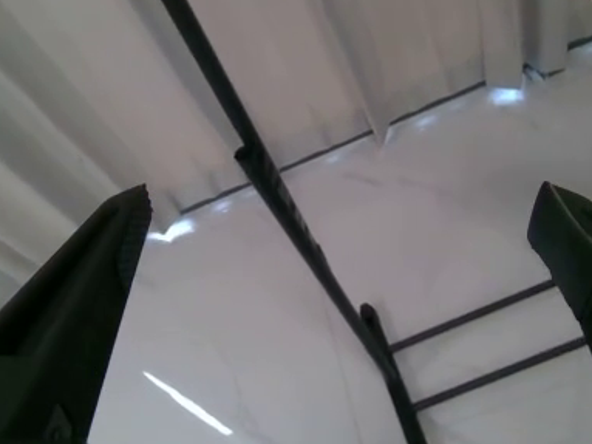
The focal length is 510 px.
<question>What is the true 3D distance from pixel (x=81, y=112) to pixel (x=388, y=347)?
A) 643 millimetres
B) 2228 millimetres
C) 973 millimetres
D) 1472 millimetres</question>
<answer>C</answer>
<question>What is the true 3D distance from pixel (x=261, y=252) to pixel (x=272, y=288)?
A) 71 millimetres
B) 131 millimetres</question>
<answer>B</answer>
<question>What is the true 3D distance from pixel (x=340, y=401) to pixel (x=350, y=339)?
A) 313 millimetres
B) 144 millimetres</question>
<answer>B</answer>
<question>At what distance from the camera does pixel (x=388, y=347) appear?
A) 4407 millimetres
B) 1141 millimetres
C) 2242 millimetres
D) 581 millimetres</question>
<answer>B</answer>
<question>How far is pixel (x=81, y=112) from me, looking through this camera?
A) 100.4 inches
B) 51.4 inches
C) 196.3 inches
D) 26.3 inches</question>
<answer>B</answer>
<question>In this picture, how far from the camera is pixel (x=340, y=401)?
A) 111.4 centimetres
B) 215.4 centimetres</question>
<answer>A</answer>
